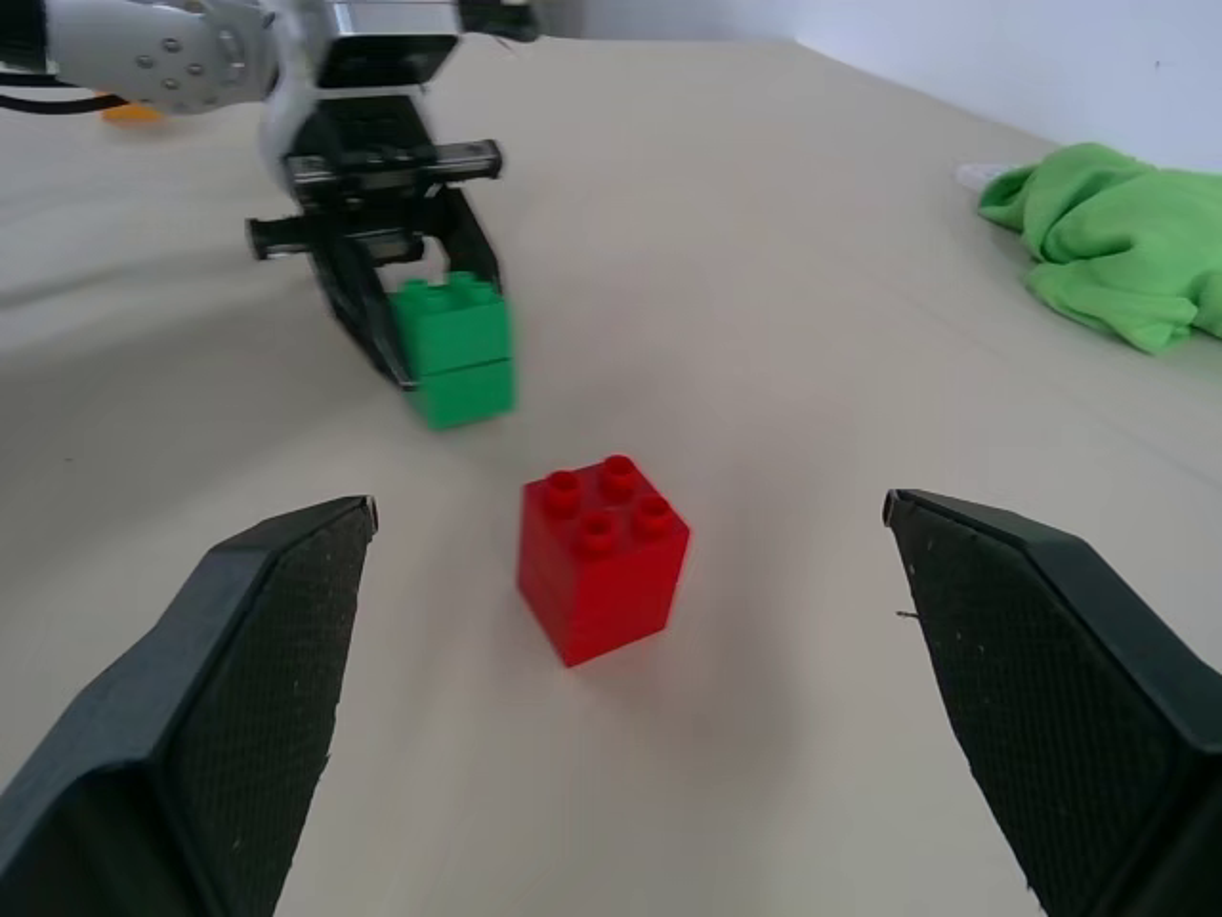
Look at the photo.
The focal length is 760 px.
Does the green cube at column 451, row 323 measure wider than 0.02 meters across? yes
